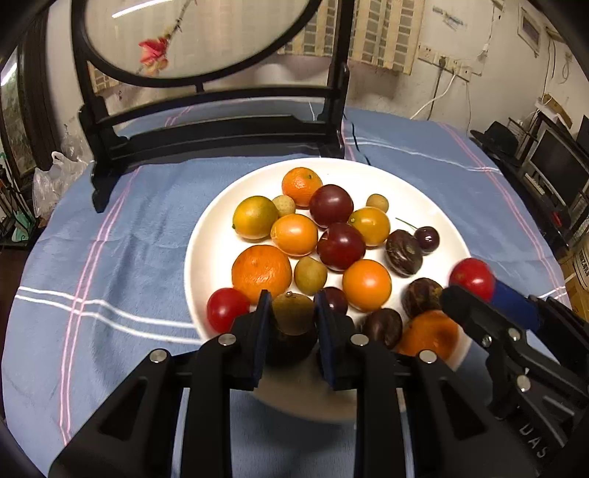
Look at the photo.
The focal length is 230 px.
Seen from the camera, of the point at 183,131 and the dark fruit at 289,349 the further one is the point at 183,131.
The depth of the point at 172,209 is 231mm.
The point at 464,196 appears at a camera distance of 285mm.
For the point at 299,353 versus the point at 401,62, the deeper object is the point at 401,62.
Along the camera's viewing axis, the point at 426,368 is 57mm out.
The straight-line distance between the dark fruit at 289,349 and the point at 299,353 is 9mm.
